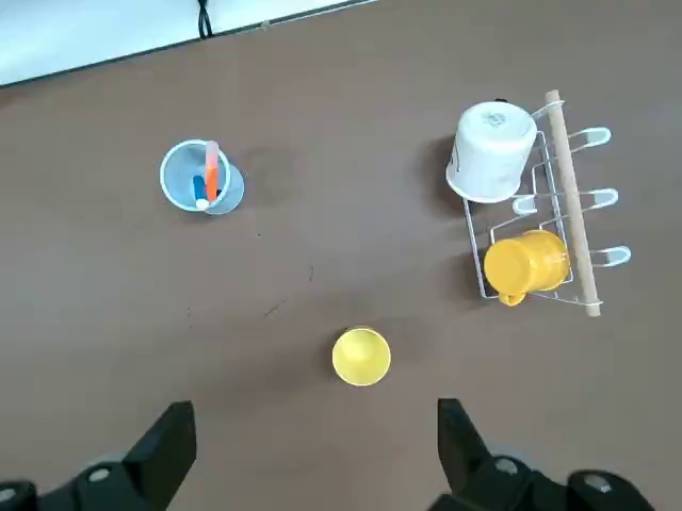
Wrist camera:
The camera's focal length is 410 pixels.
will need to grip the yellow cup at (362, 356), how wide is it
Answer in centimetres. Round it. Just about 8 centimetres.
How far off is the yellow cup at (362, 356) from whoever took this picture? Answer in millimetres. 580 millimetres.
